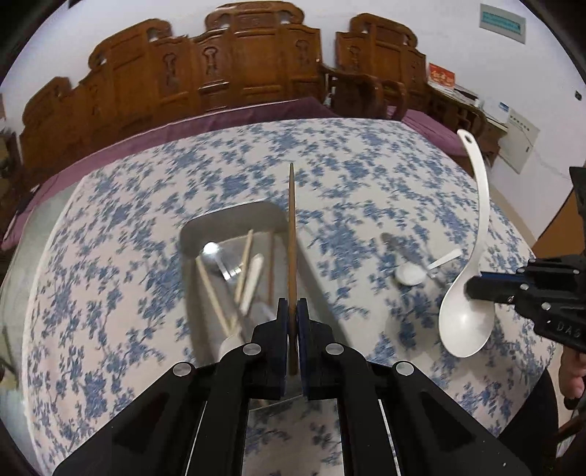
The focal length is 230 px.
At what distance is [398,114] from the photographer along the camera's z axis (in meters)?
0.696

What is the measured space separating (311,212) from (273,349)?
0.265 m

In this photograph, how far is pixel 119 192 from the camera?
372 millimetres

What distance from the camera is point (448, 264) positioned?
0.905ft

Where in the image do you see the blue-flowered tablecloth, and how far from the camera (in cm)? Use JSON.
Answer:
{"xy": [146, 204], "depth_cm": 34.2}

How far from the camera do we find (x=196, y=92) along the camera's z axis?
872mm

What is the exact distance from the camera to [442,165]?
46.3cm

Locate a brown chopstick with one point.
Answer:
(292, 234)

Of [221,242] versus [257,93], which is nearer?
[221,242]

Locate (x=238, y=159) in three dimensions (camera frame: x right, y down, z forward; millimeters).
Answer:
(-109, -181, 422)

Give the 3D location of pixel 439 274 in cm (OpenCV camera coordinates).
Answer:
(20.6, 3.5, 26.5)

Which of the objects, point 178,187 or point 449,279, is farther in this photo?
point 178,187

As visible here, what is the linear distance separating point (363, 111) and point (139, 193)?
80.7 centimetres

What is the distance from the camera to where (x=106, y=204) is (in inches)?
13.77

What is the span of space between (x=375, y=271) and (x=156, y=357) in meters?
0.279

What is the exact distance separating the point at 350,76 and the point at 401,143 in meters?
0.469

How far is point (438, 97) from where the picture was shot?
100.8 centimetres

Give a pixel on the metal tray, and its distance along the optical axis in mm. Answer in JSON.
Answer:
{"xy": [234, 219], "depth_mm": 268}

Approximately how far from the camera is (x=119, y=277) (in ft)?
0.819

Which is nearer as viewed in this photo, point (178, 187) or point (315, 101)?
point (178, 187)

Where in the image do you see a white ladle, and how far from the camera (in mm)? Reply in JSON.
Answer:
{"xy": [472, 256], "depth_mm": 123}
